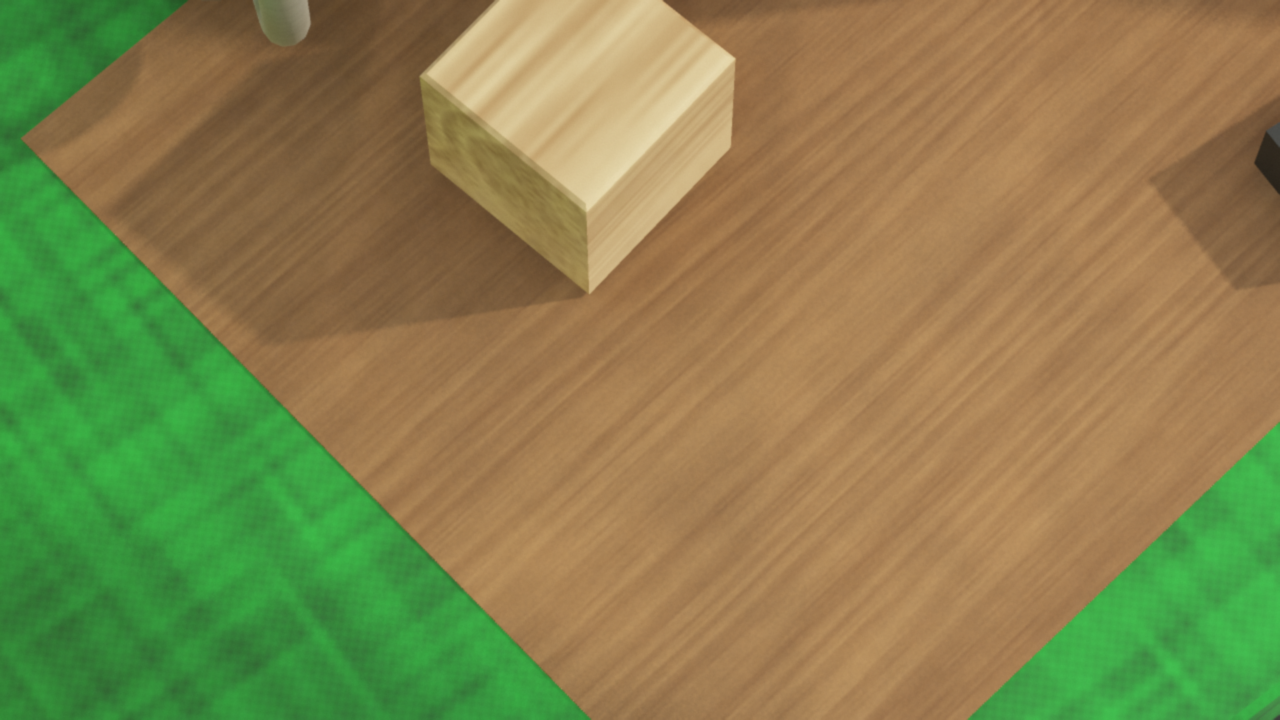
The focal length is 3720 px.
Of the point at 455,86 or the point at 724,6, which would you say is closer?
the point at 455,86

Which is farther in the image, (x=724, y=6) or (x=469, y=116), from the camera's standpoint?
(x=724, y=6)

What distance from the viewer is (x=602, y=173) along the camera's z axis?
748mm

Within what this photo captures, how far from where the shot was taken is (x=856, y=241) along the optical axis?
0.793 metres

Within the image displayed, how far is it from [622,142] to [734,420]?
0.220 feet

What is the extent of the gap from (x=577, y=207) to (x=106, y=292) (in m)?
0.110

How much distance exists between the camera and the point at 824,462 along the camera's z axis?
77.4cm

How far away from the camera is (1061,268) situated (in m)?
0.790

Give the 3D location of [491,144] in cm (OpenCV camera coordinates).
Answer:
(-3.0, -4.4, 75.7)

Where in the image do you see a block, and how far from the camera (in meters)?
(579,122), 0.752 meters

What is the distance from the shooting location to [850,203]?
796 mm

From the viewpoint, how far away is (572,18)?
76.1 cm

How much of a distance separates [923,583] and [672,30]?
0.125m

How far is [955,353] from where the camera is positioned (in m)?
0.783

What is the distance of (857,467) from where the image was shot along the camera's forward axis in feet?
2.540

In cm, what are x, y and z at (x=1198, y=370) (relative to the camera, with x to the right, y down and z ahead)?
(11.8, 0.2, 78.2)

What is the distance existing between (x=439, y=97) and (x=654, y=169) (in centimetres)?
4.7
